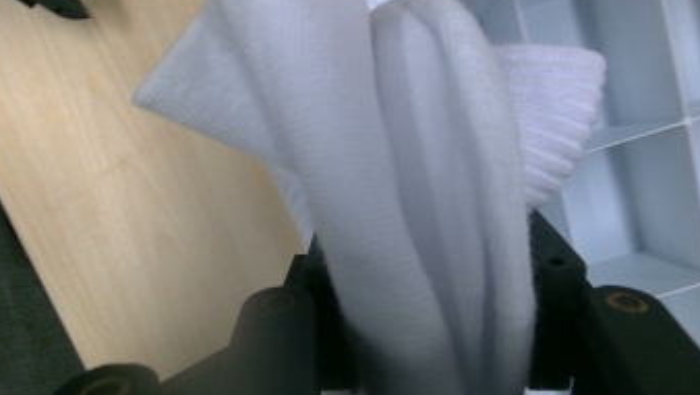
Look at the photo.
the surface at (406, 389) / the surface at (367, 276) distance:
22 millimetres
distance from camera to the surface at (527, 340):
74 millimetres
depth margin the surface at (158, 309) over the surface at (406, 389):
181 millimetres
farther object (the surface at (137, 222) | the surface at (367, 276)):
The surface at (137, 222)
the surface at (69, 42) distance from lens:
240 millimetres
